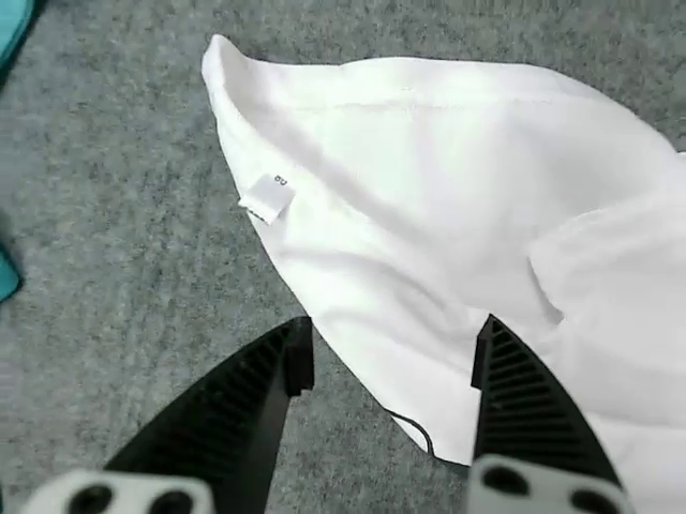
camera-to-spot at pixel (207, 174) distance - 19.5cm
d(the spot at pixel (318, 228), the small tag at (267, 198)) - 2.3cm
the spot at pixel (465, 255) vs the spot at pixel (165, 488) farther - The spot at pixel (465, 255)
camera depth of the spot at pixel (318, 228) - 18.7cm
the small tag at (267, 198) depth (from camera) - 18.6cm
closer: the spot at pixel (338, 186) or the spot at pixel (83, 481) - The spot at pixel (83, 481)
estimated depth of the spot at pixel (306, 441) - 19.8cm
